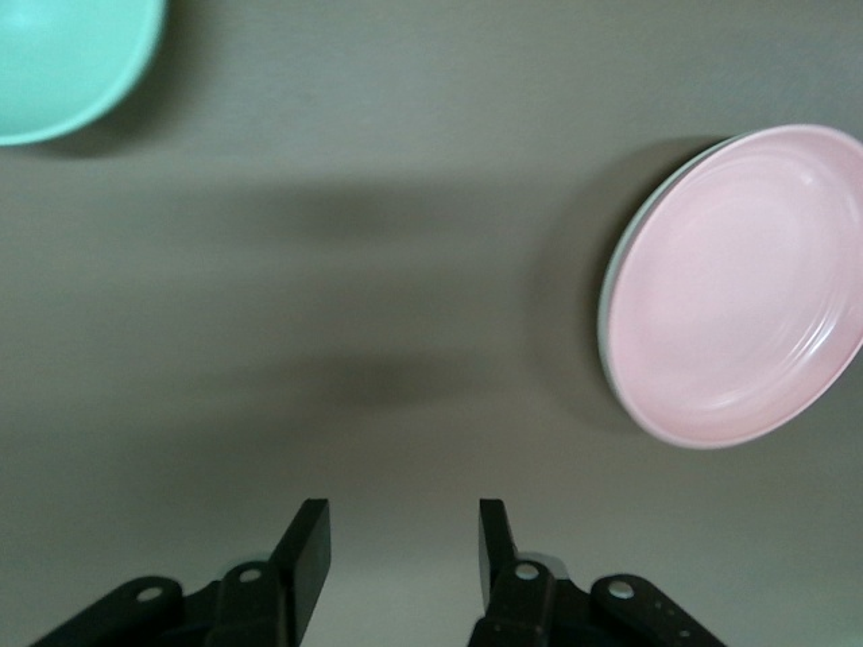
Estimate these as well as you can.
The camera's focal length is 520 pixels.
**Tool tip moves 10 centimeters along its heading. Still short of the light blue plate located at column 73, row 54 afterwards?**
no

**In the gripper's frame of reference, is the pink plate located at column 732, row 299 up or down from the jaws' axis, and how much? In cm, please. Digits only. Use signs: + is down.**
-6.6

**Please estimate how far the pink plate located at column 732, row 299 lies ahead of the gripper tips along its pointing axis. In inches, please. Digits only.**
6.9

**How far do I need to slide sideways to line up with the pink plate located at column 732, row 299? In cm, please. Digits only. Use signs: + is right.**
20.0

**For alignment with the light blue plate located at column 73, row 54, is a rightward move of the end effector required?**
no

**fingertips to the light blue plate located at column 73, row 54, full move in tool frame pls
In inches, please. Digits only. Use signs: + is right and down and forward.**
-5.6, -6.8, 2.7

